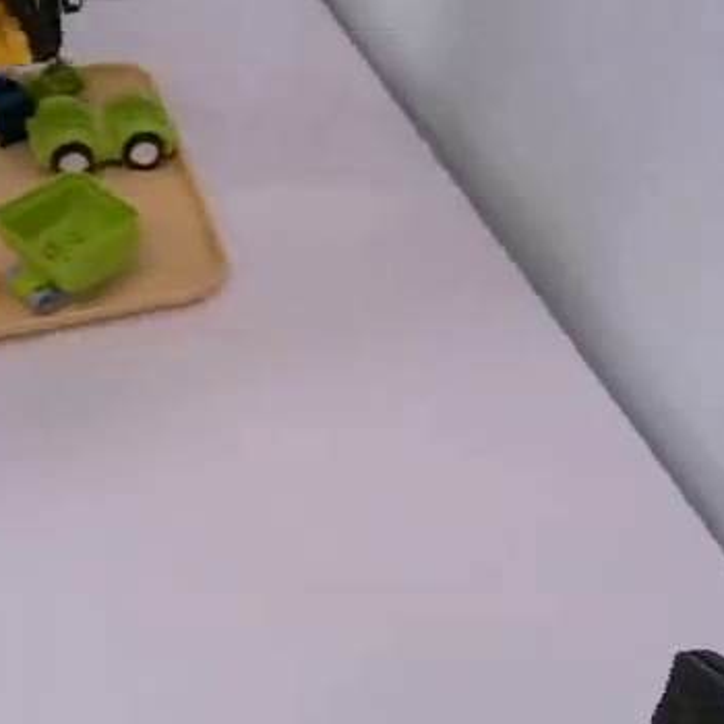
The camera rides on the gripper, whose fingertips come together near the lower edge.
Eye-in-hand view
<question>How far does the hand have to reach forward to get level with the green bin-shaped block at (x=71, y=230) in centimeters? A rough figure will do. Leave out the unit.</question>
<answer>41</answer>
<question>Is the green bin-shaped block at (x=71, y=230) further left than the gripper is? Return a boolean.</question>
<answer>true</answer>
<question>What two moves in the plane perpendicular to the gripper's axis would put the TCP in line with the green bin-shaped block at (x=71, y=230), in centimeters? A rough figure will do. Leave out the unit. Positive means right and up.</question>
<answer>(-12, -4)</answer>
